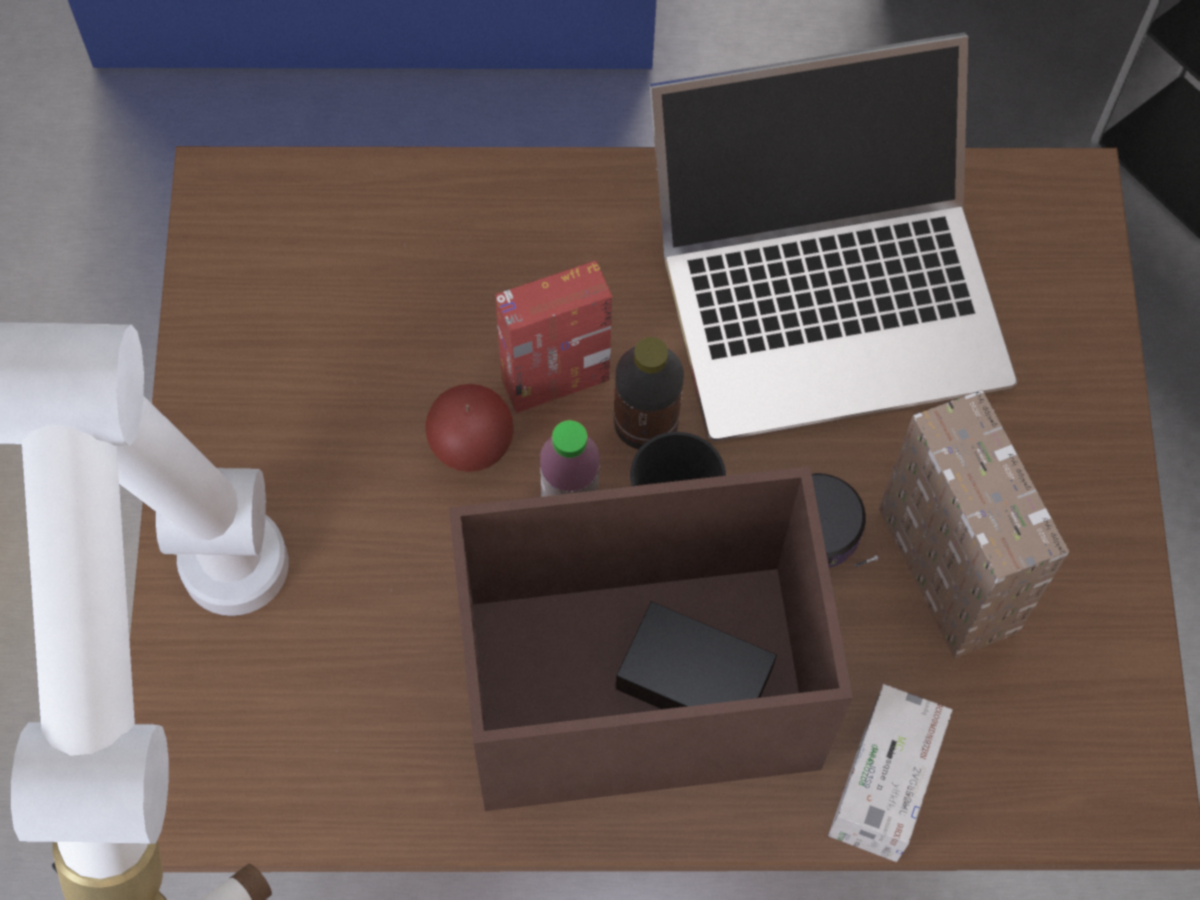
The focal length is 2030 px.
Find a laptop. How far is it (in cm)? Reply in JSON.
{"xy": [825, 238], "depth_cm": 200.2}
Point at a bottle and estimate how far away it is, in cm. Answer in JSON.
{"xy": [569, 461], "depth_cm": 177.3}
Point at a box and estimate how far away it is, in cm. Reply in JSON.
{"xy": [690, 663], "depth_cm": 179.0}
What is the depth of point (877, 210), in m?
2.003
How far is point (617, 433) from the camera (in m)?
1.925
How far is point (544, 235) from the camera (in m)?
2.014
